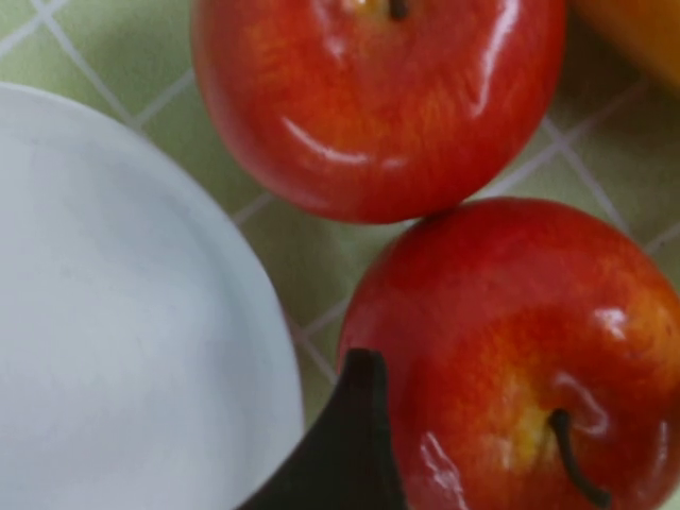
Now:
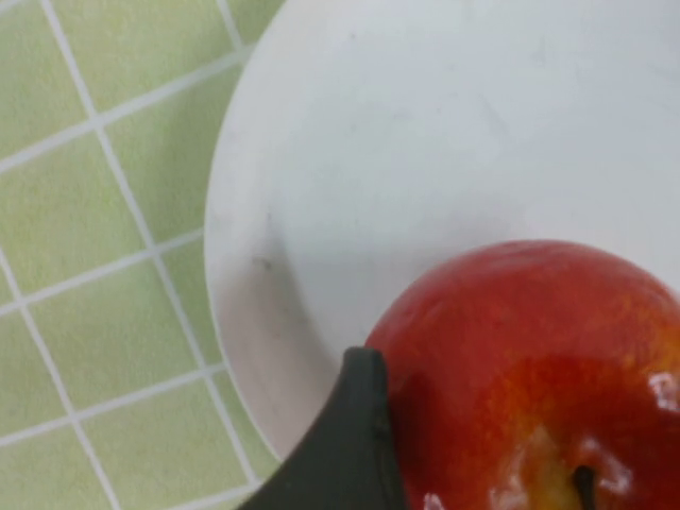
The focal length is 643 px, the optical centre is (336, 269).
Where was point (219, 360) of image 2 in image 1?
out of view
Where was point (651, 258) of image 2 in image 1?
[79, 372]
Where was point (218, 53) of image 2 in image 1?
out of view
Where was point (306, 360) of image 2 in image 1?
out of view
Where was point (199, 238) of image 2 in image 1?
out of view
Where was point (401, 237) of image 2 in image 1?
out of view
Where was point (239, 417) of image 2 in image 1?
out of view
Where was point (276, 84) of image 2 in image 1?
out of view
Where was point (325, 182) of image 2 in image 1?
out of view
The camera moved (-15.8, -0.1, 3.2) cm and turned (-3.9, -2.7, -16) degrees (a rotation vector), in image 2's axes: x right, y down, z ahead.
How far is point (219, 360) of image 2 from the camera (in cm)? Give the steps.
Same point in image 1: out of view, so can't triangulate
Depth by eye ≈ 20.3 cm
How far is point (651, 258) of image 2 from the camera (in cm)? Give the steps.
Same point in image 1: (79, 372)
Lens distortion: small
With the camera's turn undone = (79, 372) rotated by (3.9, 2.7, 16) degrees = (102, 258)
Parallax in x = 102 − 651 = -549 px
Pixels from centre = 102 − 336 = -234 px
Depth = (focal length × move right − pixels from centre × move ahead) ÷ parallax = (643 × (-15.8) − (-234) × 3.2) ÷ (-549) = (-10159.4 − (-748.8)) ÷ (-549) = -9410.6 ÷ (-549) = 17.1 cm
